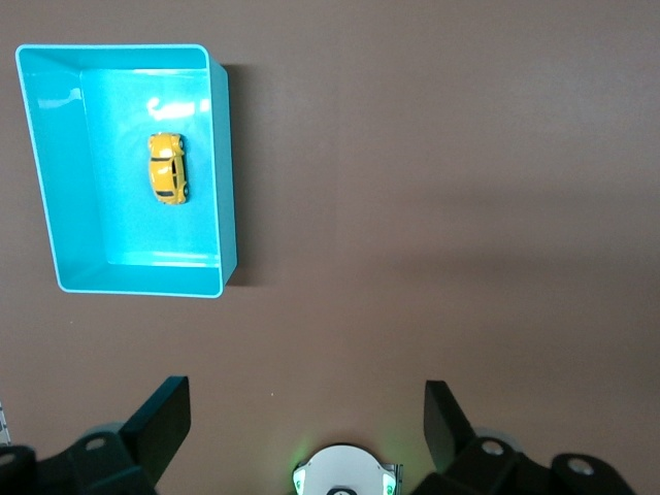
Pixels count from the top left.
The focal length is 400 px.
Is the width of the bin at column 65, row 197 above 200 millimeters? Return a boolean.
True
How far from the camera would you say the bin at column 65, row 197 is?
It's about 56.7 centimeters away.
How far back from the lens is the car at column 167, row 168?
57.6 centimeters.
